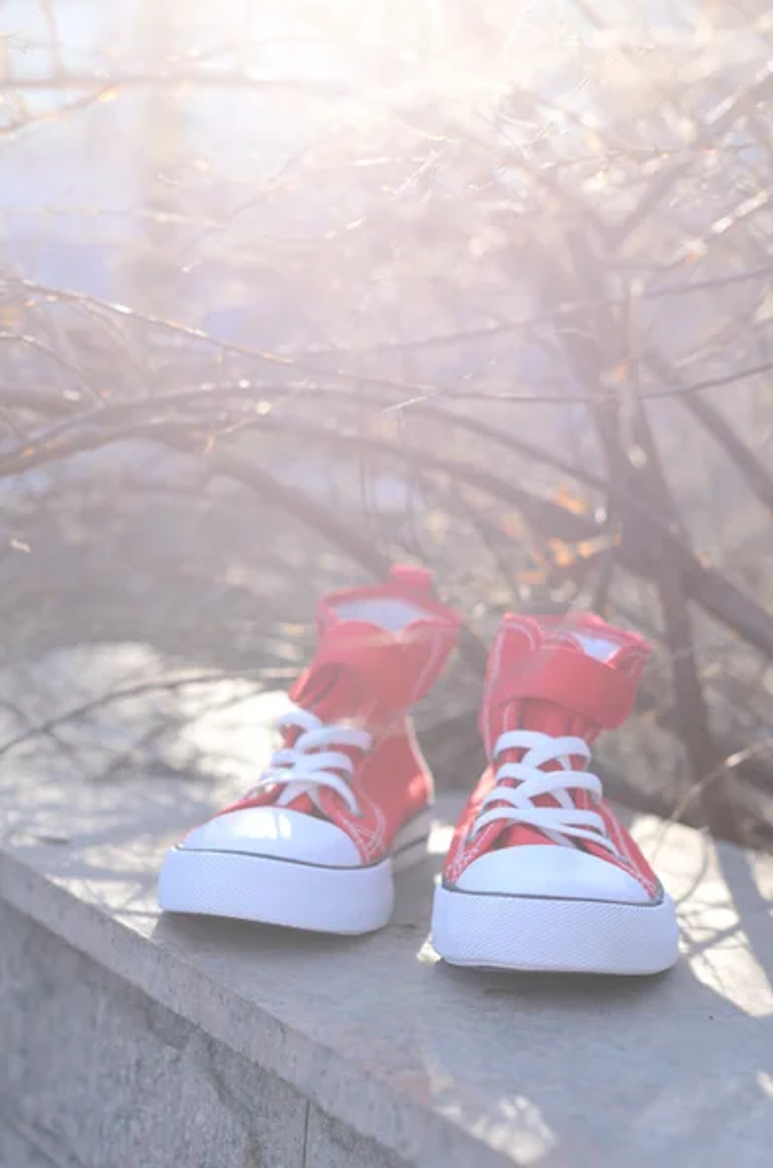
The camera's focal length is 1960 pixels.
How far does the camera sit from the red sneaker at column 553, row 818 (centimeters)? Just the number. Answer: 63.5
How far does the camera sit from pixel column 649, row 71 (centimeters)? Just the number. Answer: 69.1
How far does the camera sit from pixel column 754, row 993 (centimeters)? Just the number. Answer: 62.4
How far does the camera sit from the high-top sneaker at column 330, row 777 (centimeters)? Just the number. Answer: 67.9
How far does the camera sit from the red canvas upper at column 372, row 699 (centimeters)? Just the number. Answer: 72.0
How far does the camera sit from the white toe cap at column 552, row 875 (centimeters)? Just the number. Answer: 60.6
